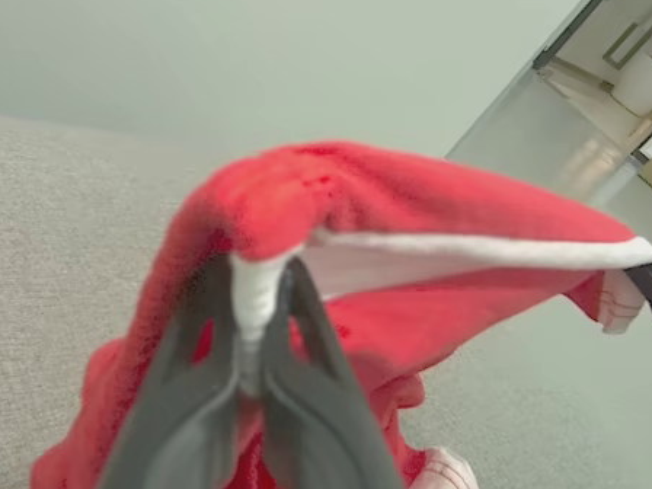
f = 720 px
How far does the spot at pixel <281, 51> lie from the point of view of this shot?
86.7 cm.
How far does the spot at pixel <492, 61> lie from the point of view of this shot?
108.5 cm.
How far does the spot at pixel <28, 309> lie from the point of view of this shot?
29.7 cm.
